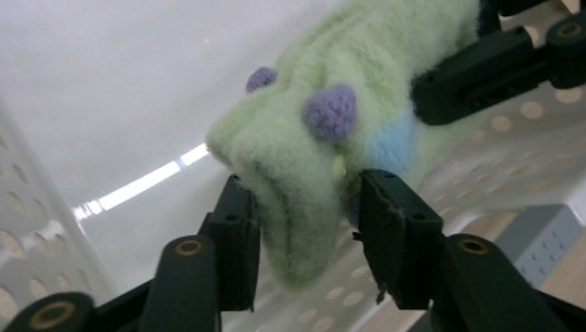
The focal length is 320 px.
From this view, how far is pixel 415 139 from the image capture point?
11.8cm

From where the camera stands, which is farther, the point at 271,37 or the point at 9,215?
the point at 271,37

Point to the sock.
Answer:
[307, 176]

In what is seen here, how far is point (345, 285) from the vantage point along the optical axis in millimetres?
141

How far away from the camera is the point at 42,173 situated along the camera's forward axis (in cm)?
13.4

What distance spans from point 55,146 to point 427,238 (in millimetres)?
153

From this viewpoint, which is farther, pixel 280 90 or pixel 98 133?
pixel 98 133

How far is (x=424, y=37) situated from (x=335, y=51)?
3.1 centimetres

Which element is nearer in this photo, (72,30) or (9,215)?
(9,215)

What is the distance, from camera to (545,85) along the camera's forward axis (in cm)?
14.7

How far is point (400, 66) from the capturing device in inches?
4.41

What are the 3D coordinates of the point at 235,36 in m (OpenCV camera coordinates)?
(-0.032, -0.072, 0.180)

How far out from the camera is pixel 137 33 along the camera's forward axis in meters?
0.164

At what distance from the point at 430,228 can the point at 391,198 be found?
0.042 ft

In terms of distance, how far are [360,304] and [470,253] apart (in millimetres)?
68

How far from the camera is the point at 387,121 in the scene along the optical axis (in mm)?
106

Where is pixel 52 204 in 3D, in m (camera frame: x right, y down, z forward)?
(-0.098, 0.016, 0.129)

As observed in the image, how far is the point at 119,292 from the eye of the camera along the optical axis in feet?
0.439
